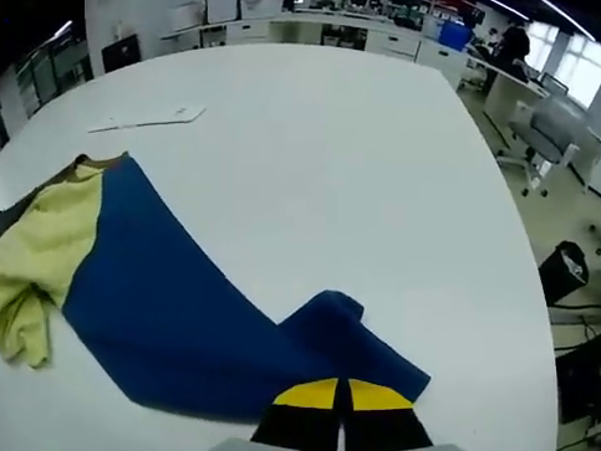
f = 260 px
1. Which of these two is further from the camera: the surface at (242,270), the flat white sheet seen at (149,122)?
The flat white sheet seen at (149,122)
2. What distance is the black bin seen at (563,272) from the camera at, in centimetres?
About 74.1 cm
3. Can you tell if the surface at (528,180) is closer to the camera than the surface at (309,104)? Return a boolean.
False
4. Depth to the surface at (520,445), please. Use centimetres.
About 8.5 cm
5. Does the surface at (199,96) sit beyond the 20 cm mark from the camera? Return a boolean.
True
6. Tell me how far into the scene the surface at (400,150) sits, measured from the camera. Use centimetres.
About 30.3 cm
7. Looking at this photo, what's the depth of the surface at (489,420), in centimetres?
About 10.7 cm
